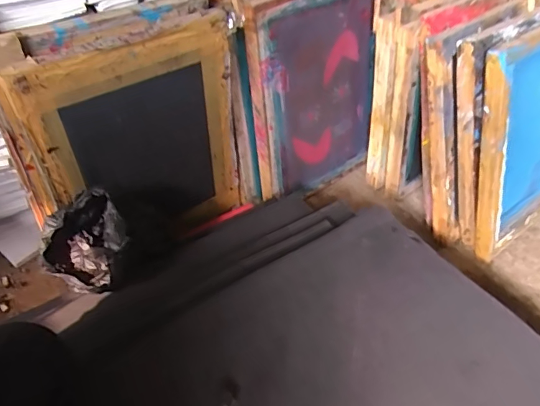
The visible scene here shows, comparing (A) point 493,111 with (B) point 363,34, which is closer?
(A) point 493,111

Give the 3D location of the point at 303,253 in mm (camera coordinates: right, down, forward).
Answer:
(57, 85, 799)

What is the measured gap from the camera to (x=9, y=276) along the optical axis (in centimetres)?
87.7

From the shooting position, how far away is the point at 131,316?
0.68 m

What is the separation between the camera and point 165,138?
806 millimetres

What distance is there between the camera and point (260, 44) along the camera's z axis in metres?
0.81

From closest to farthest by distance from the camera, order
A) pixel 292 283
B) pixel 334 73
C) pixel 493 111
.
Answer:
pixel 292 283
pixel 493 111
pixel 334 73

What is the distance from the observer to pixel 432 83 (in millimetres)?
854

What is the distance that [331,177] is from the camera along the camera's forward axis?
111.2cm

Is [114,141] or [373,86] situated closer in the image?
[114,141]

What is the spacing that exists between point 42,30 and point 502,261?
96.9cm

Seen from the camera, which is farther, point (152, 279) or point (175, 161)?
point (175, 161)

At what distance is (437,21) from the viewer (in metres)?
0.83

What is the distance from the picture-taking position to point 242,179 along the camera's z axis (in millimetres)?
978

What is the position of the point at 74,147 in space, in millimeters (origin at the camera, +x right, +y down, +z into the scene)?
(-303, -85, 710)

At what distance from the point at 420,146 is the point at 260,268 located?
472 mm

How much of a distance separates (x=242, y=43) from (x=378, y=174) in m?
0.48

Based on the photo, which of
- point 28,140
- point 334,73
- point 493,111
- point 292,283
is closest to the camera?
point 28,140

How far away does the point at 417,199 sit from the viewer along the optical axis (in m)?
1.09

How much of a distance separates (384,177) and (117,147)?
0.62 metres

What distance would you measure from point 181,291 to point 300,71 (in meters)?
0.47

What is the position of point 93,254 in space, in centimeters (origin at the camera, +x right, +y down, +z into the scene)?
(-29.4, 8.6, 77.0)

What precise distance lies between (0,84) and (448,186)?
0.81 metres
